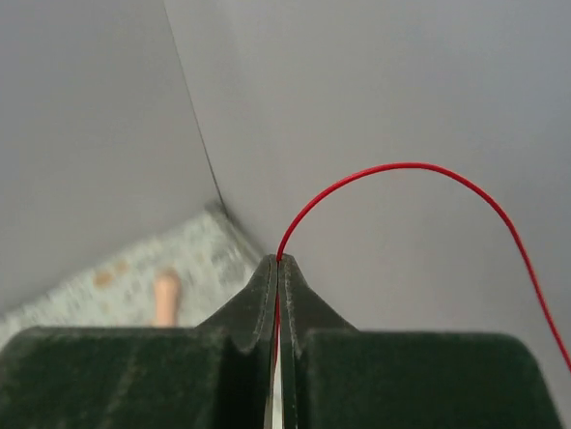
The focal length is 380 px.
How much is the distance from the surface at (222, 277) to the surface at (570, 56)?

about 0.633 m

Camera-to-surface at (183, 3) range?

about 0.516 m

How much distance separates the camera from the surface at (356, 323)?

about 0.537 m

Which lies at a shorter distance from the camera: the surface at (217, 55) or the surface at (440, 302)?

the surface at (440, 302)

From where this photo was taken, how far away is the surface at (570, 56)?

about 0.165 m

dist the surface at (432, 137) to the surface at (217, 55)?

about 0.349 m

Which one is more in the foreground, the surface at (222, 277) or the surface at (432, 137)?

the surface at (432, 137)

